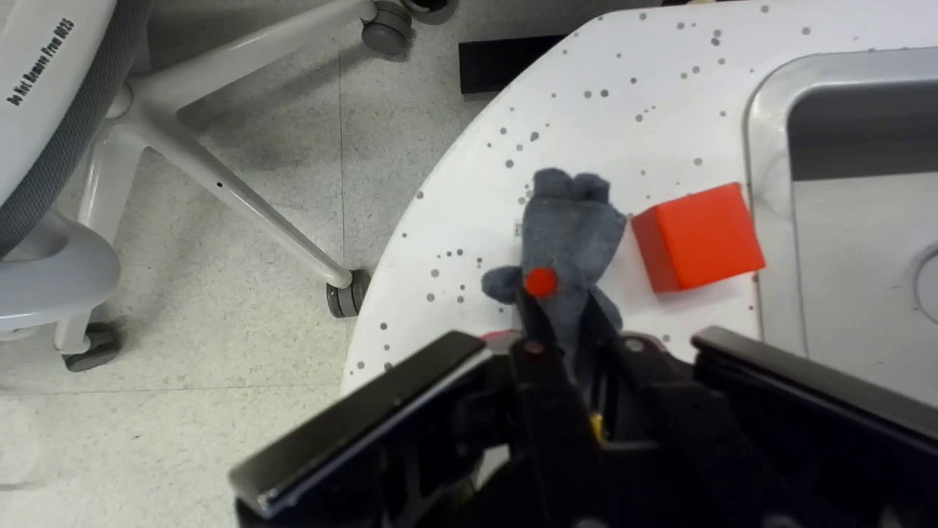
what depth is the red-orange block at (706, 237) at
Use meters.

0.171

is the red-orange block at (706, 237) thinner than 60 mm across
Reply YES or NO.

YES

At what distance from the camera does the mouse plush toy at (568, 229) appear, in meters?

0.162

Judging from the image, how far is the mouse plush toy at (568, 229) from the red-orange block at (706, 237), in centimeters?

4.6

